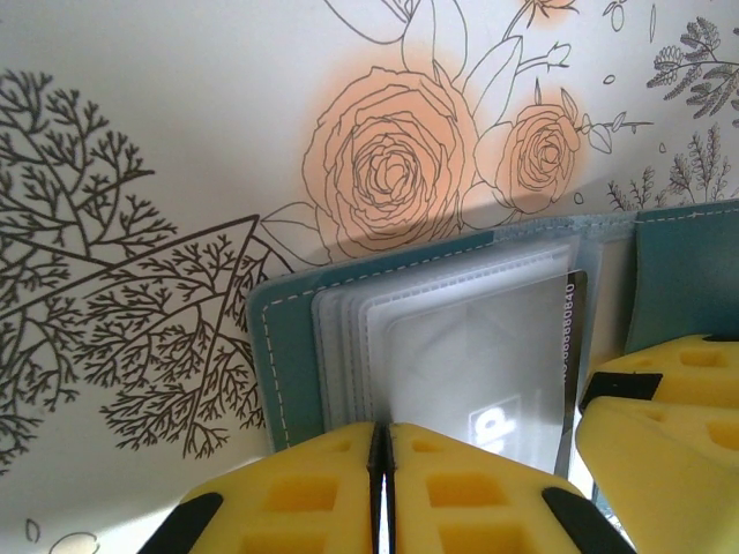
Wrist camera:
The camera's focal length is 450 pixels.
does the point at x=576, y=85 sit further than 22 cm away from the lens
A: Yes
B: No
B
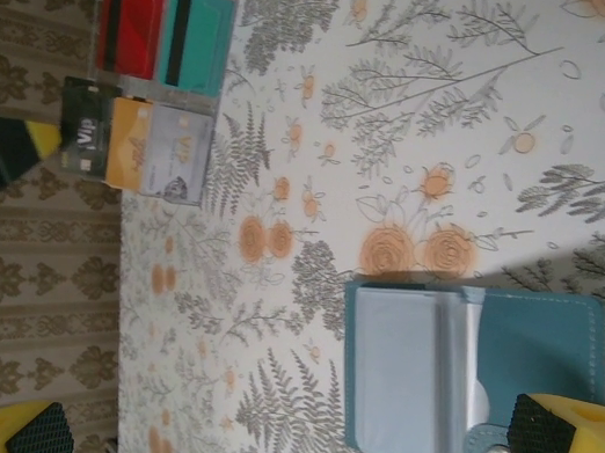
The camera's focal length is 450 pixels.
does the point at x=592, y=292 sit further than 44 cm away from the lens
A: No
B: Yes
A
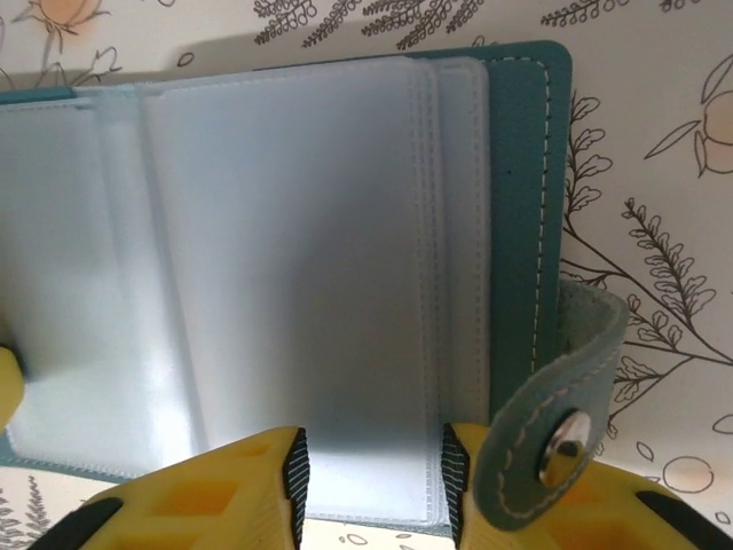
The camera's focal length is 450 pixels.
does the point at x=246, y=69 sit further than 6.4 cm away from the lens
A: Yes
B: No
A
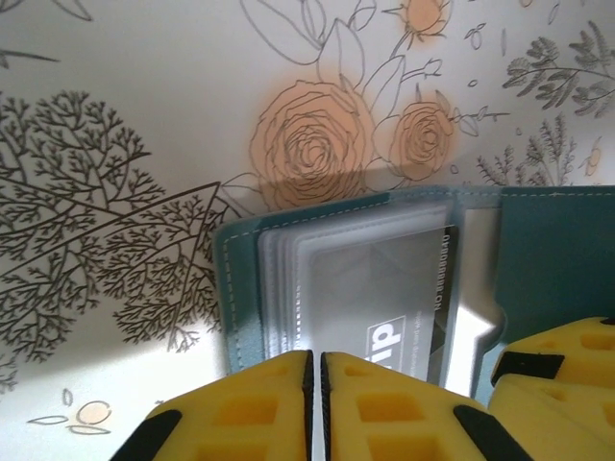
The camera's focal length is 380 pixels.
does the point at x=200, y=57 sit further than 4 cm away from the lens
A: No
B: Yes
B
